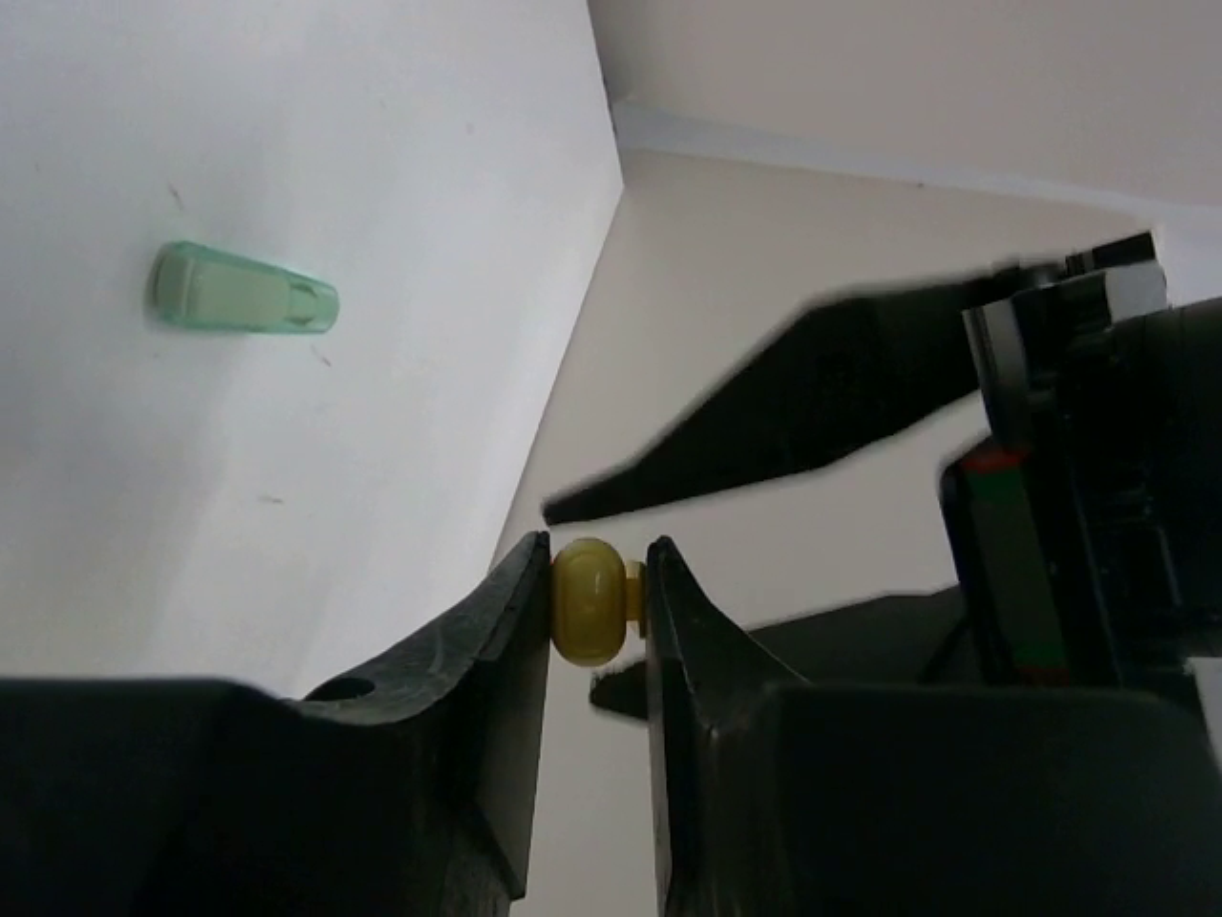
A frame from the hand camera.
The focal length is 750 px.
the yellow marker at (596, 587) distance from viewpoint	4.6 in
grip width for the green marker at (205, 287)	0.9 in
